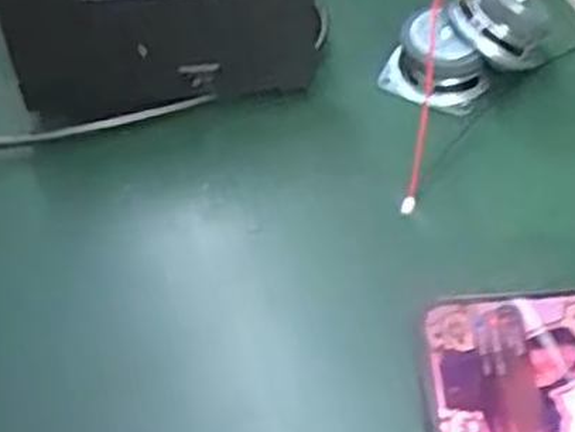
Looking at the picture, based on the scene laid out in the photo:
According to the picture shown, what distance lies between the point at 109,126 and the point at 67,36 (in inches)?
2.14

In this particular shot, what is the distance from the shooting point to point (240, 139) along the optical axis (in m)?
0.44

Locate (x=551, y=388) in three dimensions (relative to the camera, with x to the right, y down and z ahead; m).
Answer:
(0.101, 0.066, 0.333)

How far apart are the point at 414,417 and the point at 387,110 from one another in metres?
0.16

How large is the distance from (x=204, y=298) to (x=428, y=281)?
0.10 m

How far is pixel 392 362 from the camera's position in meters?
0.35

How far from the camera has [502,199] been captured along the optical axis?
1.307 ft

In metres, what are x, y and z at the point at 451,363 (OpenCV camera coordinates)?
(0.064, 0.058, 0.344)

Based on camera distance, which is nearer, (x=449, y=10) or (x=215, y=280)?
(x=215, y=280)

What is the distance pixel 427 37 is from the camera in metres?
0.43

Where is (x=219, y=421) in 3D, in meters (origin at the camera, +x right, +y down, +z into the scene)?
(-0.026, 0.080, 0.346)

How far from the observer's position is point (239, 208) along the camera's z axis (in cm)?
41.8

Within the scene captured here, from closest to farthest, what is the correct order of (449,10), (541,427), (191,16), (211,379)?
(541,427) < (211,379) < (191,16) < (449,10)

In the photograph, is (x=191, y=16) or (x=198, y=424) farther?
(x=191, y=16)

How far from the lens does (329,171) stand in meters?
0.41

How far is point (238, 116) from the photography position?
441 mm

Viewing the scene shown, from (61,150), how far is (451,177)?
0.620 feet

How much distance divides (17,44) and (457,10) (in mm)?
210

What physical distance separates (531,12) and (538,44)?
0.02 meters

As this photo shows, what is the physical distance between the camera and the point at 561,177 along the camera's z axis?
16.02 inches

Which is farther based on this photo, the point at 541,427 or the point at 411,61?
the point at 411,61

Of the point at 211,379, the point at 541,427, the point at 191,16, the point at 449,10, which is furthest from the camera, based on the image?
the point at 449,10

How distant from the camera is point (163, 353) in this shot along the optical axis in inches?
14.62
